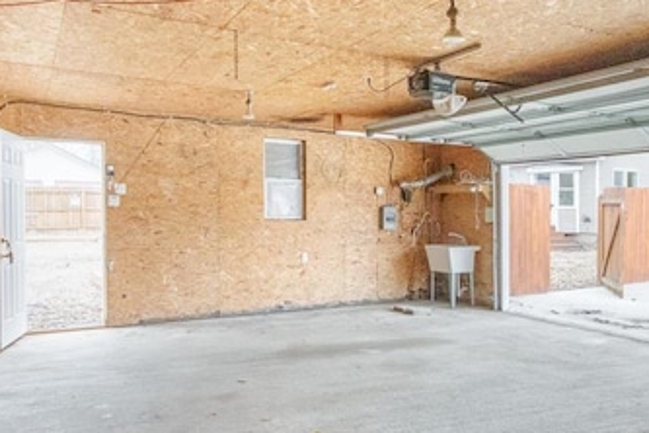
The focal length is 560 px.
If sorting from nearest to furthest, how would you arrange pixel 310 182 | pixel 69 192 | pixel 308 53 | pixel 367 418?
pixel 367 418 < pixel 308 53 < pixel 310 182 < pixel 69 192

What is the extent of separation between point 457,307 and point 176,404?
4803 millimetres

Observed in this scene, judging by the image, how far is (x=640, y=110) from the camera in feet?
16.3

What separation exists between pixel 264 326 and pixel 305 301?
124 cm

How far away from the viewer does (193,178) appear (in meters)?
7.22

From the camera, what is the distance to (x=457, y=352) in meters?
5.27

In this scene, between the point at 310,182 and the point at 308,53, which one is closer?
the point at 308,53

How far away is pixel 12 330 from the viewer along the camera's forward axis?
5.97m

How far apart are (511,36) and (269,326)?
434 centimetres

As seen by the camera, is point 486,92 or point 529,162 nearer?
point 486,92

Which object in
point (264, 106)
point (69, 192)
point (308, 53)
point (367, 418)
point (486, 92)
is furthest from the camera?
point (69, 192)

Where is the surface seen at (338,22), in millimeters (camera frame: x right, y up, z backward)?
(103, 1220, -3539)

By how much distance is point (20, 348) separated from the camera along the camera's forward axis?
5.89 meters

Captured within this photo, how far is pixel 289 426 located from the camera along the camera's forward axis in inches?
138

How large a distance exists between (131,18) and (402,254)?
18.9 feet

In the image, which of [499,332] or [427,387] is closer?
[427,387]

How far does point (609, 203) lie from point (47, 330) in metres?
9.22

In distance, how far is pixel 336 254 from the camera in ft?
26.4

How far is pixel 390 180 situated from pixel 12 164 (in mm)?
4742

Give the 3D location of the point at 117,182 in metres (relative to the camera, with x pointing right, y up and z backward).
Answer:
(-2.35, 0.40, -6.87)

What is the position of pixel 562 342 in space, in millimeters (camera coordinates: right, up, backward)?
(2477, -1305, -5544)

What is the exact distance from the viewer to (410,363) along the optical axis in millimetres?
4885

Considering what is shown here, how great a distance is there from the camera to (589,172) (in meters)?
15.1
